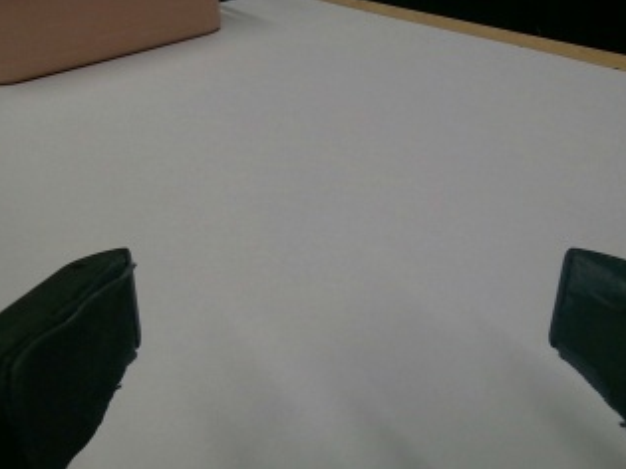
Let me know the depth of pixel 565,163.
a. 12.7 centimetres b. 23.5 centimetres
b
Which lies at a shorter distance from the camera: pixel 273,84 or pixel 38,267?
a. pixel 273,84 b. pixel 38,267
b
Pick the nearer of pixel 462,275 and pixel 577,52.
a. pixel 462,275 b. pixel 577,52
a
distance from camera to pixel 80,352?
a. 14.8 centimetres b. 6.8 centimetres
b
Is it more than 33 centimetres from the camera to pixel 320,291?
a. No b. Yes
a
